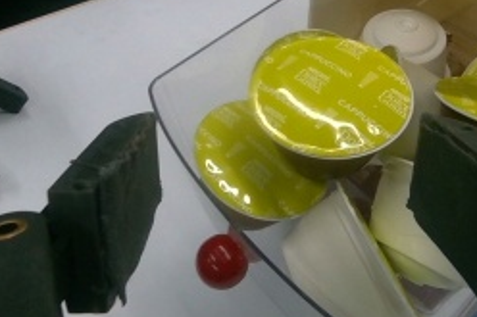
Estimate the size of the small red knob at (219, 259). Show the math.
Physical size ≈ 1.6 cm
Endpoints: (203, 243), (239, 279)
Apparent size = sqrt((239 - 203)^2 + (279 - 243)^2) = 51 px
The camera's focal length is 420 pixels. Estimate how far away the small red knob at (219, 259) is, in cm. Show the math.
Distance = focal length * physical size / apparent size = 420 * 1.6 / 51 = 13.2 cm
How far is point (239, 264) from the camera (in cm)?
13.2
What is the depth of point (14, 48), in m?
0.397
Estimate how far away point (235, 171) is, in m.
0.148
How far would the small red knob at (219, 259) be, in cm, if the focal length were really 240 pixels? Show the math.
Distance = focal length * physical size / apparent size = 240 * 1.6 / 51 = 7.5 cm
